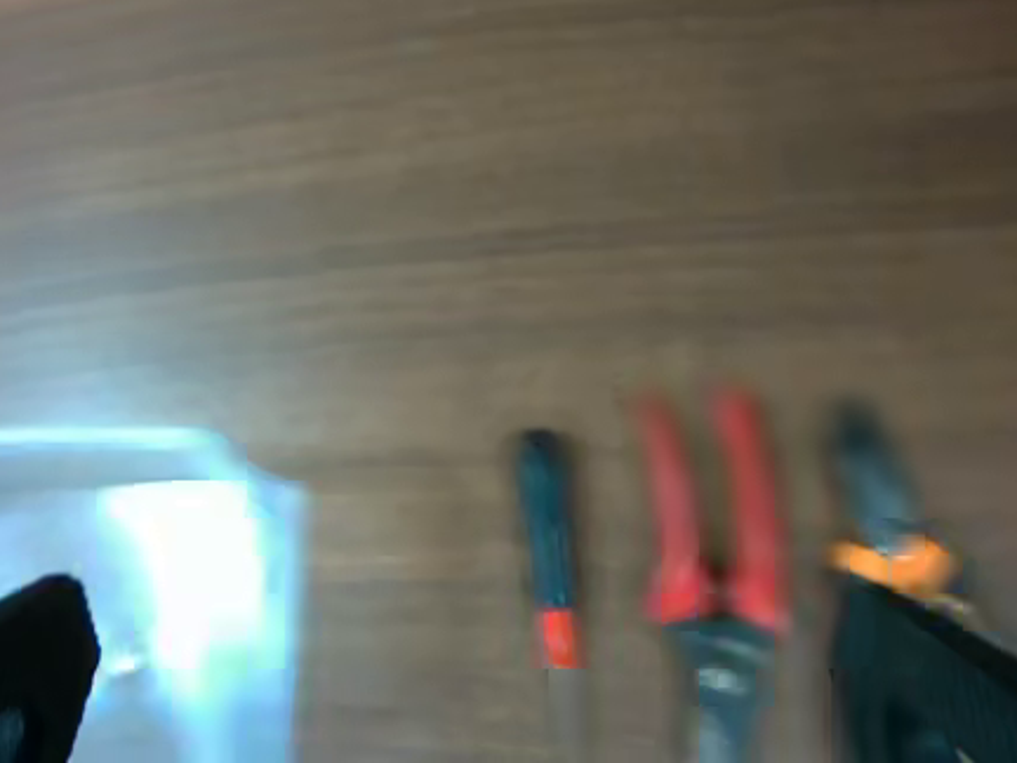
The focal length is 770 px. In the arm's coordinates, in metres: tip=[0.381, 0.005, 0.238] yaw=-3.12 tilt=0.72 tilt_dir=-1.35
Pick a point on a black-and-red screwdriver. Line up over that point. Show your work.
Black-and-red screwdriver: pixel (542, 552)
Going straight down, the gripper lands at: (564, 573)
Error right in the picture ≈ -0.009 m
Error up in the picture ≈ 0.008 m
Picture right, in the arm's axes = (cos(yaw), sin(yaw)) = (cos(-3.12), sin(-3.12)) = (-1.000, -0.022)
Picture up, in the arm's axes = (-sin(yaw), cos(yaw)) = (0.022, -1.000)
Move = error right × picture right + error up × picture up = -0.009 × (-1.000, -0.022) + 0.008 × (0.022, -1.000) = (0.009, -0.008) m
Target = tip + move = (0.381, 0.005) + (0.009, -0.008) = (0.390, -0.003) m
Length of the move = √(0.009² + (-0.008)²) = 0.012 m
Already lined up (within 0.02 m)? 0.012 < 0.02, so yes
